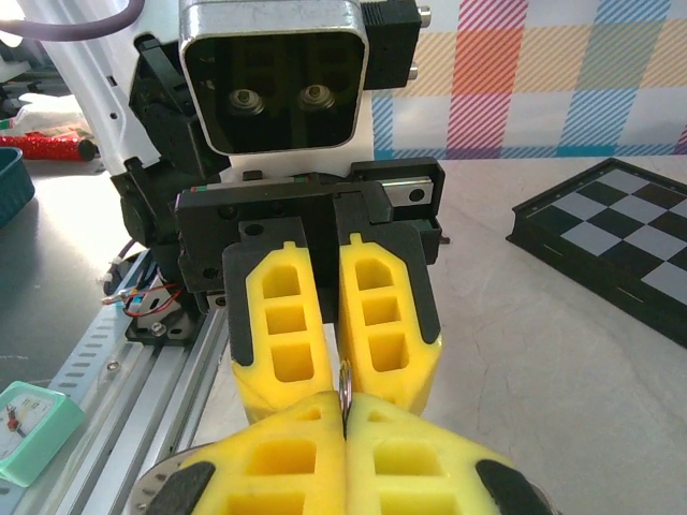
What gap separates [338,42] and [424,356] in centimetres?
8.1

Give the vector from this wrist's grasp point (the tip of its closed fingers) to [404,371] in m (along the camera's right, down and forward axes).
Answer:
(0.016, -0.005, 0.018)

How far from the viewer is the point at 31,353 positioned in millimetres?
404

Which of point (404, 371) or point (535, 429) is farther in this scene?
point (535, 429)

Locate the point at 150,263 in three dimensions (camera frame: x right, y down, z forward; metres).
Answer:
(-0.227, 0.005, 0.509)

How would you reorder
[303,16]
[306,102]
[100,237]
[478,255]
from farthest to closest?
[100,237]
[478,255]
[306,102]
[303,16]

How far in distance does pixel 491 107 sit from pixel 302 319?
24.43 inches

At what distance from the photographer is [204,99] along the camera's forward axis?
4.24 inches

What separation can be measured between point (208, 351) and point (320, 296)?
0.850 feet

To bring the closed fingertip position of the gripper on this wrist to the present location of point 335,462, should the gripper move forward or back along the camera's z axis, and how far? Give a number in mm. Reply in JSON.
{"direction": "back", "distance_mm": 29}

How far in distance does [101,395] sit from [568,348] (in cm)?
40.7

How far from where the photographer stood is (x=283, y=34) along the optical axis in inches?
3.65

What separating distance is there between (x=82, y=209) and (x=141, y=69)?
0.447m

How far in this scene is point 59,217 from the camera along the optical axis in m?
0.589

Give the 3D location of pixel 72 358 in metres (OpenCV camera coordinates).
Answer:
(-0.252, 0.095, 0.395)

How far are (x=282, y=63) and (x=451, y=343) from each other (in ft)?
1.063

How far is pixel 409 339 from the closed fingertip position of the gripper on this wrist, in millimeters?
32

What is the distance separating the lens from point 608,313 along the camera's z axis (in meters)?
0.388

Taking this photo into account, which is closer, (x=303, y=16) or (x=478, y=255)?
(x=303, y=16)

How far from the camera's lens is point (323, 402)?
3.34 inches

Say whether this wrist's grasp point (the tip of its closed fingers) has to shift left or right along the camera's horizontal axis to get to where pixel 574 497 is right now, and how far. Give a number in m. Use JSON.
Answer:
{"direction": "right", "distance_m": 0.155}

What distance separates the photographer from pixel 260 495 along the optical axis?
0.192 feet

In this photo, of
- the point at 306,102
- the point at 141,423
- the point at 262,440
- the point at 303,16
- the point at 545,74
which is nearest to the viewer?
the point at 262,440

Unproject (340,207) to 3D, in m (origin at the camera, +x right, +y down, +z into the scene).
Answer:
(0.001, -0.017, 0.140)

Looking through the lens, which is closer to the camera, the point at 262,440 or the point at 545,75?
the point at 262,440

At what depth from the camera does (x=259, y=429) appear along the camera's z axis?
2.92 inches

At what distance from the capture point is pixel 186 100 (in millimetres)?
229
